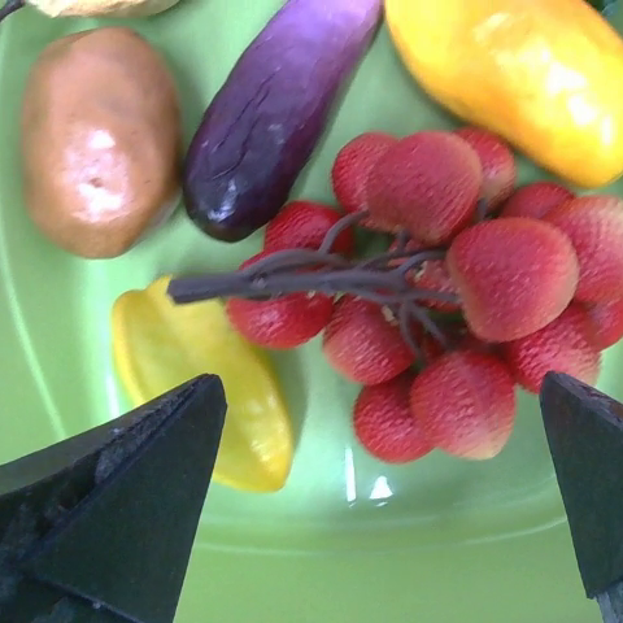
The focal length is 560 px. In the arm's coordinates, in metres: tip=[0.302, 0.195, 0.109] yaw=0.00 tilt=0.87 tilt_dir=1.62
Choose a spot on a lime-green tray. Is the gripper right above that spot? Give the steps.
Lime-green tray: at (430, 539)
Going straight down, the gripper lands at: (392, 367)
Error right in the picture ≈ 0.014 m
Error up in the picture ≈ -0.083 m
Picture right, in the arm's axes = (cos(yaw), sin(yaw)) = (cos(0.00), sin(0.00)) = (1.000, 0.000)
Picture up, in the arm's axes = (-sin(yaw), cos(yaw)) = (0.000, 1.000)
Move = error right * picture right + error up * picture up = 0.014 * (1.000, 0.000) + (-0.083) * (0.000, 1.000) = (0.014, -0.083) m
New position = tip + move = (0.302, 0.195) + (0.014, -0.083) = (0.316, 0.112) m
Distance to move = sqrt(0.014^2 + (-0.083)^2) = 0.084 m
Lined up (within 0.02 m)? 0.084 >= 0.02, so no
